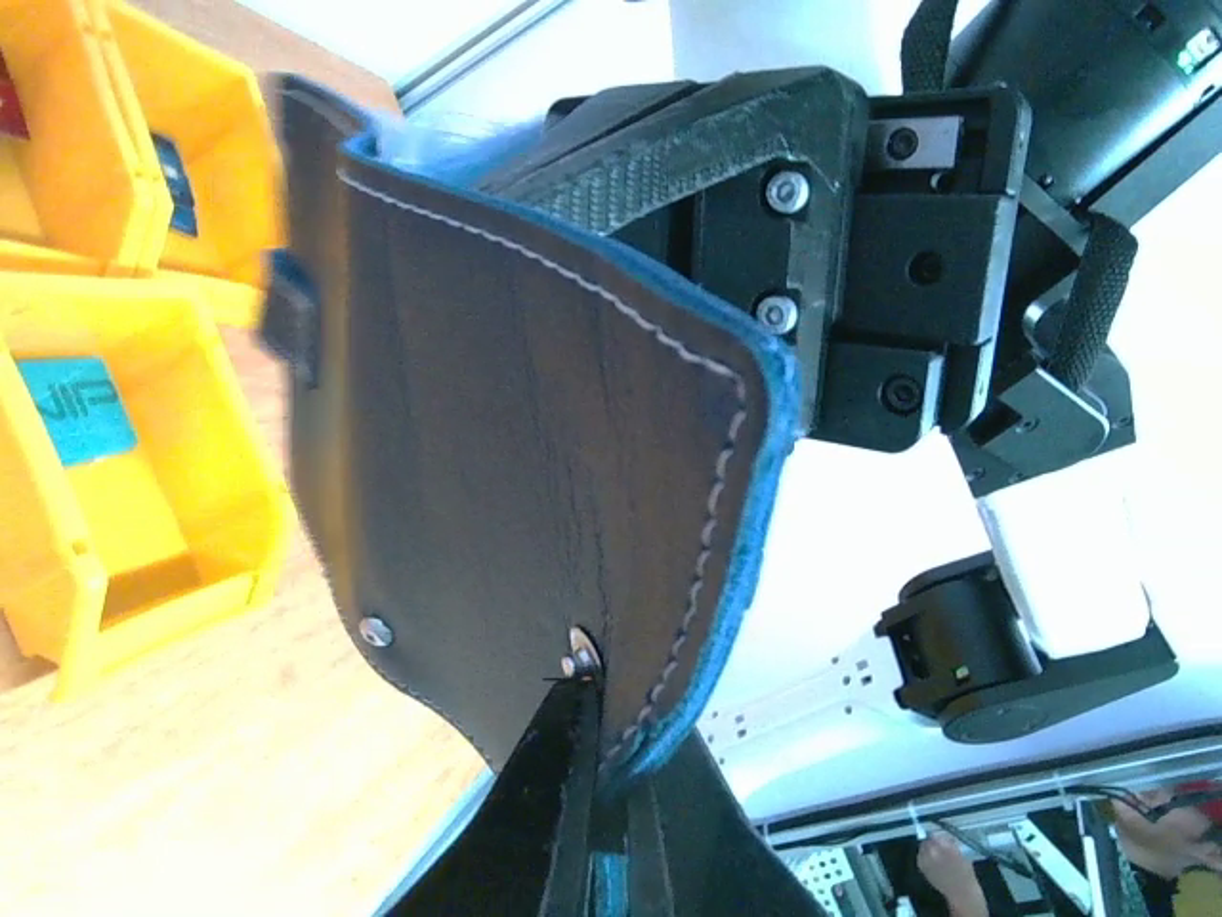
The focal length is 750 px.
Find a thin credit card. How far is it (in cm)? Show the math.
Position in the image: (73, 392)
Opposite edges: (58, 359), (103, 457)
Size in the image = √((103 − 58)² + (457 − 359)²) = 108 px
Physical size ≈ 5.7 cm
Depth = focal length × physical size / size in the image = 750 × 5.7 / 108 = 39.6 cm
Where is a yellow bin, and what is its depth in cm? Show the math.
Position in the image: (146, 535)
Opposite edges: (146, 279), (146, 652)
Size in the image = 652 − 279 = 373 px
Physical size ≈ 18.5 cm
Depth = focal length × physical size / size in the image = 750 × 18.5 / 373 = 37.2 cm
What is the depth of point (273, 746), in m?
0.430
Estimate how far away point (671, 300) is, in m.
0.070
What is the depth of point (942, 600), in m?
0.443
